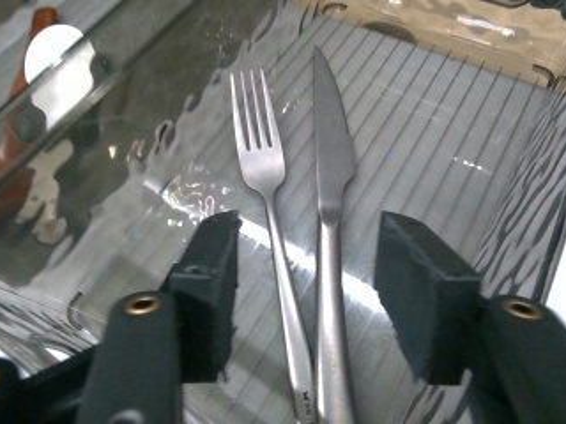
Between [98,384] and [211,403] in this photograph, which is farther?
[211,403]

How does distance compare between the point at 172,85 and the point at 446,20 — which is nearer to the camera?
the point at 172,85

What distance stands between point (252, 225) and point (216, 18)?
9.7 cm

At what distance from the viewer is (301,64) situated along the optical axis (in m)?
0.238

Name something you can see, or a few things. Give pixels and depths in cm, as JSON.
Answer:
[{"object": "fork", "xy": [273, 212], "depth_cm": 19.0}]

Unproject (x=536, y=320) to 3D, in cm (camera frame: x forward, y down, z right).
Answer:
(6.3, 1.7, 4.1)

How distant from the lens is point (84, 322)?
0.568 ft

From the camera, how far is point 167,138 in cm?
18.2

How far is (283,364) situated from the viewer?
0.162 meters

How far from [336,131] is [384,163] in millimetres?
31

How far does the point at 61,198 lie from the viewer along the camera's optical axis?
0.143 meters

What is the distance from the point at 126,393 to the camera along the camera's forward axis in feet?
0.158

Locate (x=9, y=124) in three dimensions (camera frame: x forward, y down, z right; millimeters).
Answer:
(137, -32, -100)

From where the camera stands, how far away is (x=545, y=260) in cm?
10.5

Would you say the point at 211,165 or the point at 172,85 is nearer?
the point at 172,85

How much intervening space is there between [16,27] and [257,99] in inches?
7.60

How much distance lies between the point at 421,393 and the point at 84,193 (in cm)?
15.6

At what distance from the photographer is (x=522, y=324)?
62 mm
